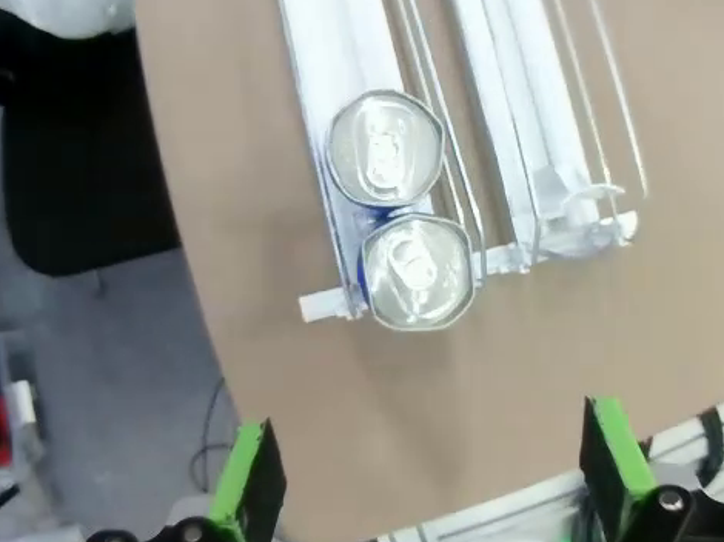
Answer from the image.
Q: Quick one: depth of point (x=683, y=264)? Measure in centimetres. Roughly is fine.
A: ~38 centimetres
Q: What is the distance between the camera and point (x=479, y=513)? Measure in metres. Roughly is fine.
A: ~0.52 metres
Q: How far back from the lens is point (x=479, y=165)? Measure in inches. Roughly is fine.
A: ~15 inches
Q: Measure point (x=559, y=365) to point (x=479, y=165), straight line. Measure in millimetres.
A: ~155 millimetres
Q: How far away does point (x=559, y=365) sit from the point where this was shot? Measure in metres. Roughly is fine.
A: ~0.38 metres
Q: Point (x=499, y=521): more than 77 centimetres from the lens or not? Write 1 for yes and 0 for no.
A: 0
